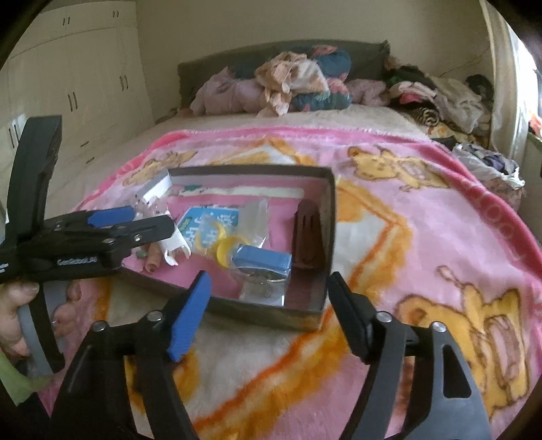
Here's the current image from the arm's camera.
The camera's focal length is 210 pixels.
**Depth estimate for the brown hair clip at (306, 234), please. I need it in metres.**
0.222 metres

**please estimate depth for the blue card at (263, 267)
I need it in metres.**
0.144 metres

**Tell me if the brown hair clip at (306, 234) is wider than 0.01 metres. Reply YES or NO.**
YES

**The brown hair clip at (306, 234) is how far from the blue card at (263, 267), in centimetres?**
9.2 centimetres

